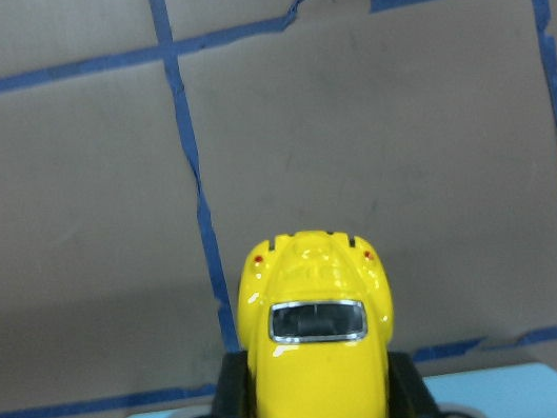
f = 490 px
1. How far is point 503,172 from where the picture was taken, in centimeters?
around 31.6 centimeters
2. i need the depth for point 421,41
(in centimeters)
around 31.1 centimeters
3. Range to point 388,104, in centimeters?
around 31.8 centimeters
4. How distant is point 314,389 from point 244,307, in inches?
around 1.4 inches
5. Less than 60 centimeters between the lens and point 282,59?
yes
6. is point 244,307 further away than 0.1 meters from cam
yes
